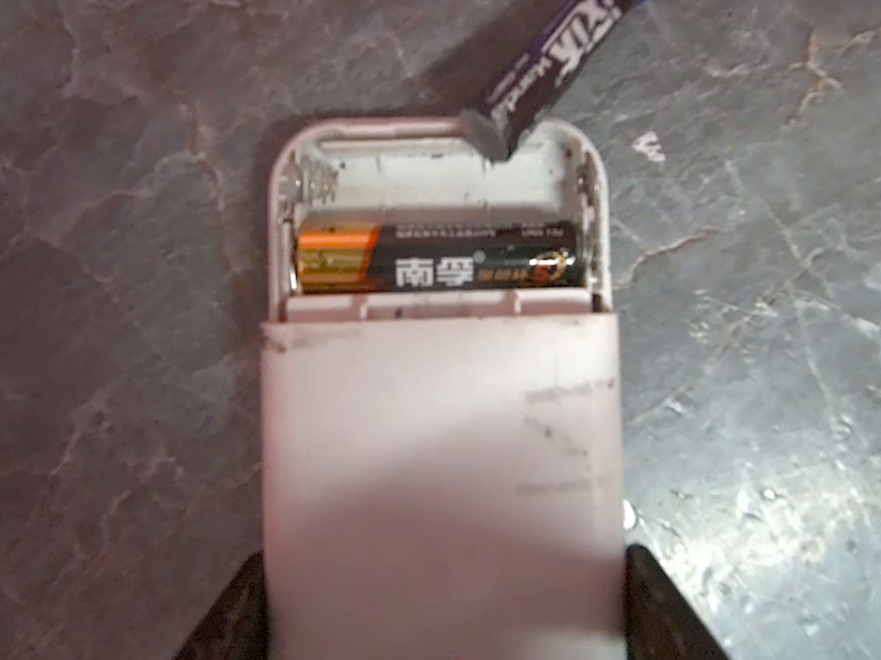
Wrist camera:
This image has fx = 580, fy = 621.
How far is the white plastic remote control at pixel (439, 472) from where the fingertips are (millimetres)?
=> Measured from the fingertips, the white plastic remote control at pixel (439, 472) is 24 mm away.
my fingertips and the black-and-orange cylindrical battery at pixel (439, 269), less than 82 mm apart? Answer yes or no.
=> Yes.
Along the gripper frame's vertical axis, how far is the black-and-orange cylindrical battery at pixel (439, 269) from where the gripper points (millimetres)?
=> The up/down move of the end effector in its own frame that lines it up with the black-and-orange cylindrical battery at pixel (439, 269) is 46 mm up.
